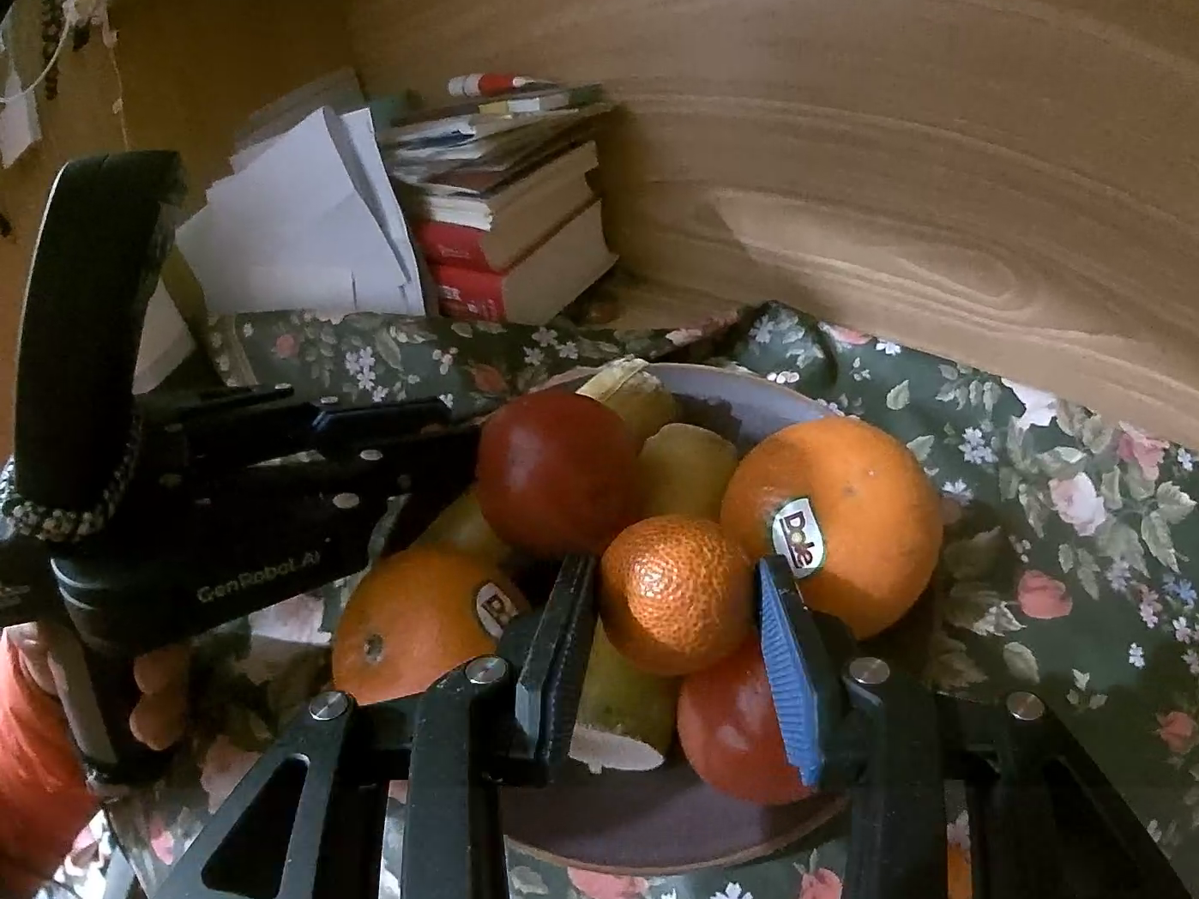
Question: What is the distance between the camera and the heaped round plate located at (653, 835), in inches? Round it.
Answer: About 4 inches

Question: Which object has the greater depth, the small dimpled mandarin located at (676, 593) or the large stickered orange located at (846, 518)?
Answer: The large stickered orange

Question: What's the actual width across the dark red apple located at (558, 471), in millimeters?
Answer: About 44 millimeters

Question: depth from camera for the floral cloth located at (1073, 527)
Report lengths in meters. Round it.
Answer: About 0.19 meters

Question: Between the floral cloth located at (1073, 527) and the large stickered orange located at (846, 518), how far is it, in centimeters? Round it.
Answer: About 15 centimeters

